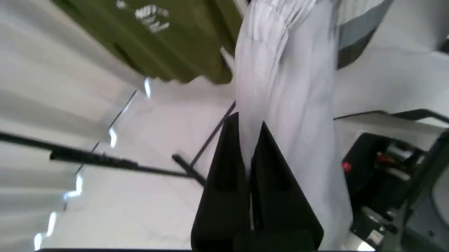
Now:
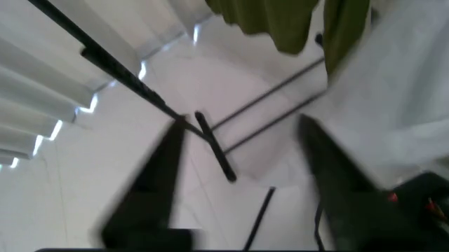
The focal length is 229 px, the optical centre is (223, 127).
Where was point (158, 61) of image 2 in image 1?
[123, 124]
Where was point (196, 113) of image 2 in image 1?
[173, 156]
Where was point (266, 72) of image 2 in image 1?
[218, 98]
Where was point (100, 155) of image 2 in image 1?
[102, 229]
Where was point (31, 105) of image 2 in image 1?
[19, 211]
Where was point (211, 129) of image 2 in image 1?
[190, 165]
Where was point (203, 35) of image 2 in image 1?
[154, 87]
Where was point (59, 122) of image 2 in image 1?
[53, 214]
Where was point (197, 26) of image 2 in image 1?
[147, 81]
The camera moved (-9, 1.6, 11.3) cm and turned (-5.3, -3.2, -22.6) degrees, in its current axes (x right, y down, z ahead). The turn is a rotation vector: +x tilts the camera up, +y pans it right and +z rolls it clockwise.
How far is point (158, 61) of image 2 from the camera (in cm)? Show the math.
Match in image 1: (123, 124)
Lens distortion: small
Without the rotation = (123, 124) rotated by (5.3, 3.2, 22.6) degrees = (149, 68)
Disparity in x = 149 - 158 = -9 px, too small to triangulate
Depth ~ 144.5 cm
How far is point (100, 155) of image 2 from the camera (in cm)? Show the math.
Match in image 1: (102, 229)
Lens distortion: small
Without the rotation = (102, 229) rotated by (5.3, 3.2, 22.6) degrees = (97, 154)
Disparity in x = 97 - 100 = -3 px, too small to triangulate
Depth ~ 133.1 cm
